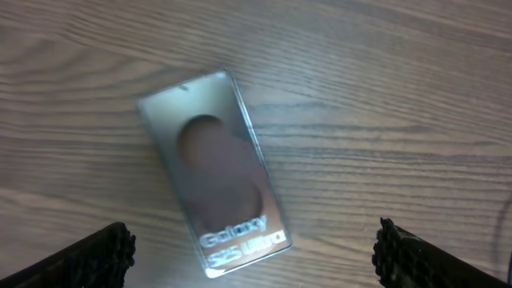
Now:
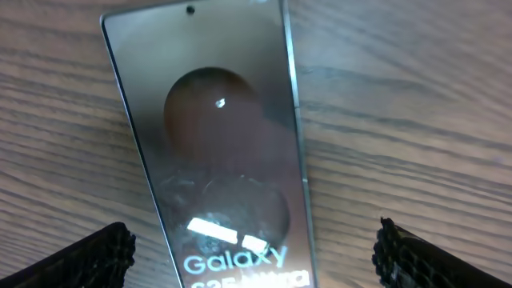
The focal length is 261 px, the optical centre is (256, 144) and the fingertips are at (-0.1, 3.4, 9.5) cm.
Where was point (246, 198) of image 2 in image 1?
[232, 188]
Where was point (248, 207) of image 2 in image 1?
[235, 194]
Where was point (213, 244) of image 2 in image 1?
[217, 223]
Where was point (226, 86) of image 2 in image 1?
[210, 124]
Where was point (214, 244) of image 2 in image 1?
[218, 223]
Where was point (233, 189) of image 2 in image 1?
[224, 184]
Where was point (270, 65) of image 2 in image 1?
[231, 108]
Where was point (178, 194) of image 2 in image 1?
[192, 194]
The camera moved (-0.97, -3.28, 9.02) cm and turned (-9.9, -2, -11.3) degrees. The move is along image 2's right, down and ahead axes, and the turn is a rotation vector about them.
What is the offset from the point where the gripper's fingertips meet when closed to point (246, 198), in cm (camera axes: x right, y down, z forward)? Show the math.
Same point in image 1: (232, 188)
Lens distortion: small
With the camera's turn undone = (232, 188) rotated by (9.9, 2, 11.3) degrees = (238, 138)
Disparity in y = 138 - 198 = -60 px
Pixels from centre = 138 - 144 = -6 px
Depth = (focal length * move down - pixels from centre * move ahead) / disparity = (261 * (-3.28) - (-6) * 9.02) / (-60) = (-856.08 - (-54.12)) / (-60) = -801.96 / (-60) = 13.4 cm
Right of the camera = (x - centre x) * depth / focal length = (246 - 256) * 13.4 / 261 = -0.5 cm
Down from the camera = (y - centre y) * depth / focal length = (198 - 144) * 13.4 / 261 = 2.8 cm
From the fingertips = (right, down, depth) - fingertips = (-0.5, 2.8, 13.4) - (-0.1, 3.4, 9.5) = (-0.4, -0.6, 3.9) cm
Between the fingers? no
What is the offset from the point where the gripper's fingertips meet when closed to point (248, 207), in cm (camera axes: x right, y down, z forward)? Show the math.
Same point in image 1: (235, 194)
Lens distortion: small
With the camera's turn undone = (235, 194) rotated by (9.9, 2, 11.3) degrees = (240, 144)
Disparity in y = 144 - 207 = -63 px
Pixels from centre = 144 - 144 = 0 px
Depth = (focal length * move down - pixels from centre * move ahead) / disparity = (261 * (-3.28) - 0 * 9.02) / (-63) = (-856.08 - 0) / (-63) = -856.08 / (-63) = 13.6 cm
Right of the camera = (x - centre x) * depth / focal length = (248 - 256) * 13.6 / 261 = -0.4 cm
Down from the camera = (y - centre y) * depth / focal length = (207 - 144) * 13.6 / 261 = 3.3 cm
From the fingertips = (right, down, depth) - fingertips = (-0.4, 3.3, 13.6) - (-0.1, 3.4, 9.5) = (-0.3, -0.1, 4.1) cm
Between the fingers? no
